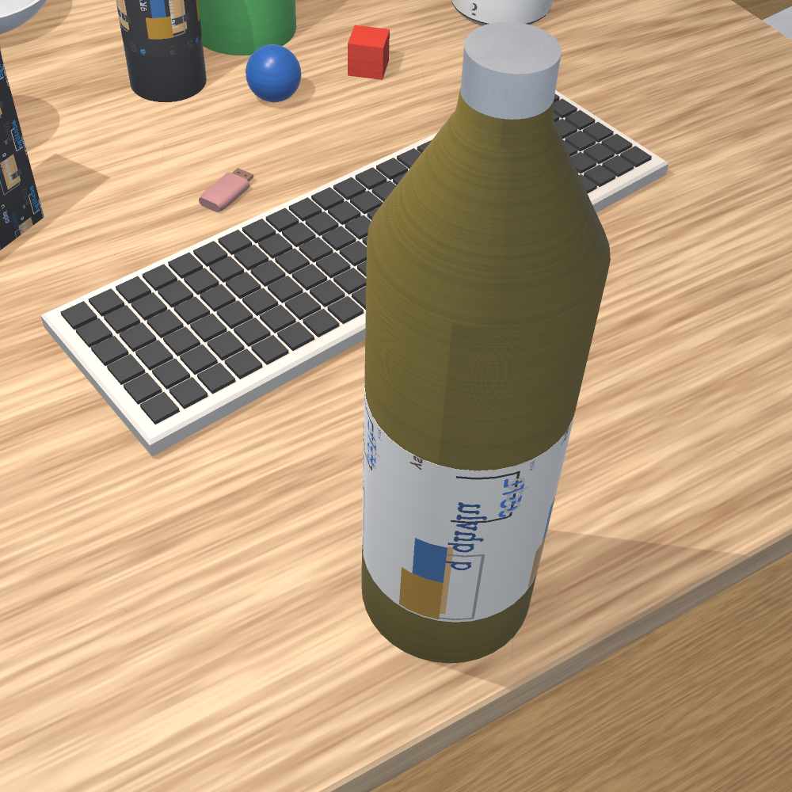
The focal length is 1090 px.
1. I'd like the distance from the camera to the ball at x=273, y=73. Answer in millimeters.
824 millimeters
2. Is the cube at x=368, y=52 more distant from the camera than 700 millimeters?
yes
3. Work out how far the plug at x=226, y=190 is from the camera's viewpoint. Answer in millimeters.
768 millimeters
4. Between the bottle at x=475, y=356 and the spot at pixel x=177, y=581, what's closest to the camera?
the bottle at x=475, y=356
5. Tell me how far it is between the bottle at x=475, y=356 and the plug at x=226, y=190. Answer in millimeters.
438 millimeters
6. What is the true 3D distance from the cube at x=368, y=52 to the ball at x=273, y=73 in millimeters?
87 millimeters
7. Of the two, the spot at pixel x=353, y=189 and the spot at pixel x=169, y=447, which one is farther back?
the spot at pixel x=353, y=189
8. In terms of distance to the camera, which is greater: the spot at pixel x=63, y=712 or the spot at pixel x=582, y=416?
the spot at pixel x=582, y=416
